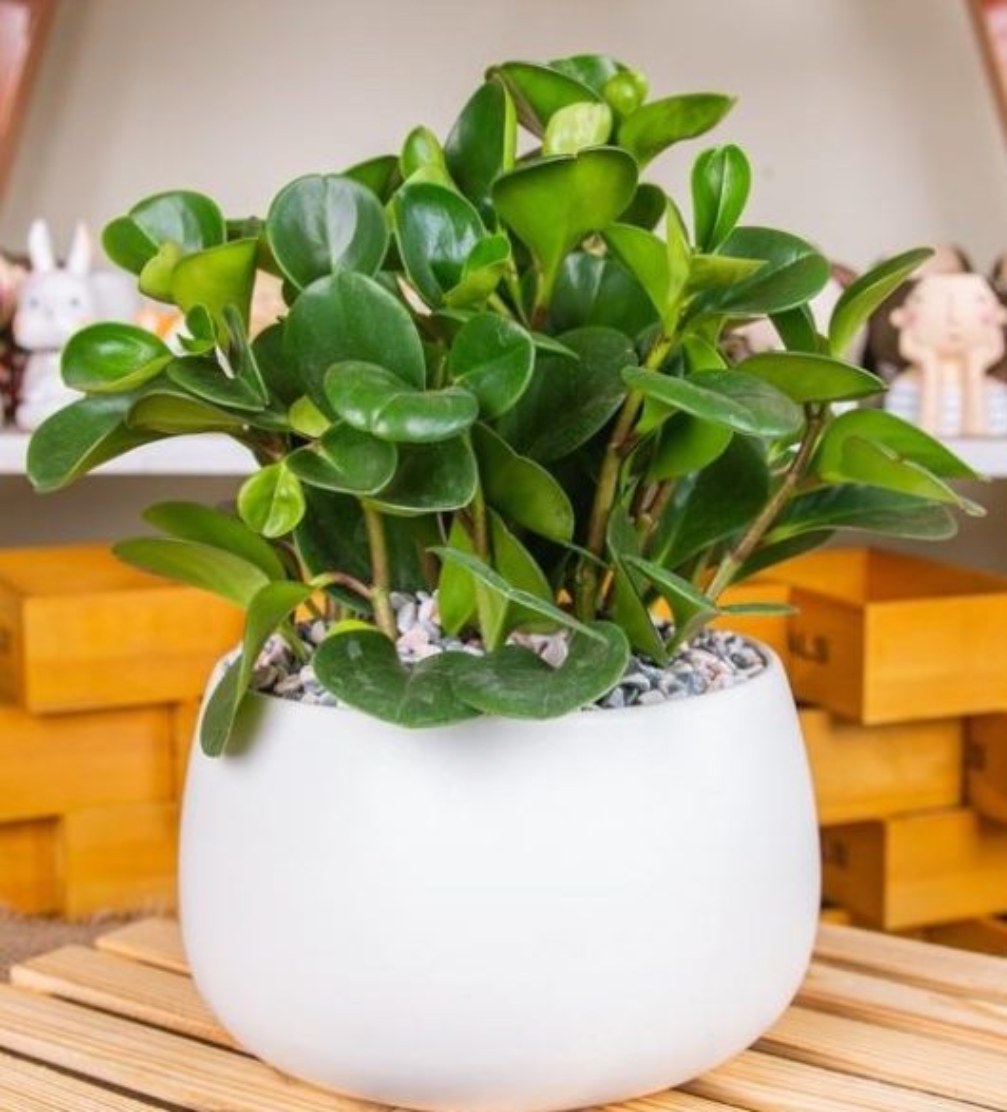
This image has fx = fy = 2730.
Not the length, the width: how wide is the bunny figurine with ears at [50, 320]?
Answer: 40 mm
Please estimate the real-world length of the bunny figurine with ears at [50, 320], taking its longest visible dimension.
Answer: Roughly 107 mm.
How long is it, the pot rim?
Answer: Approximately 174 mm.
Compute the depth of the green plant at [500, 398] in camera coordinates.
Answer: Roughly 751 mm.
